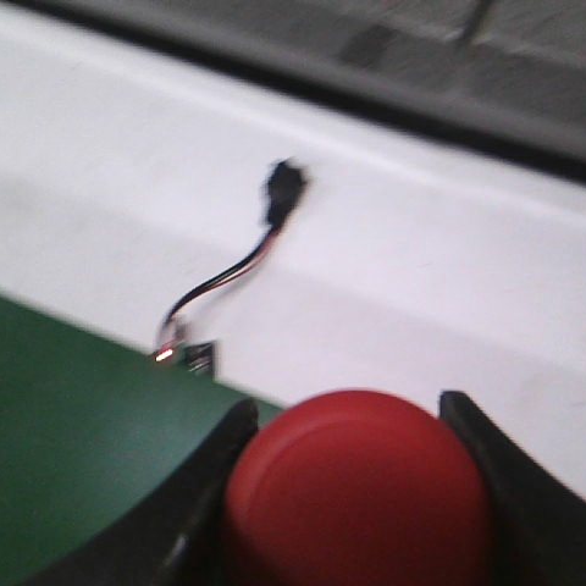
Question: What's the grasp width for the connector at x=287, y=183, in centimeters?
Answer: 2.0 cm

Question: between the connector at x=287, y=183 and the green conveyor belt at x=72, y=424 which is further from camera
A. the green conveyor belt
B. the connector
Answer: B

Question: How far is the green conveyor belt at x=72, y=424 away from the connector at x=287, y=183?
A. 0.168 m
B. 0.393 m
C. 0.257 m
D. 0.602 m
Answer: A

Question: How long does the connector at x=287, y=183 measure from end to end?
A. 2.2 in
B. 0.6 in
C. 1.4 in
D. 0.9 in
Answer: C

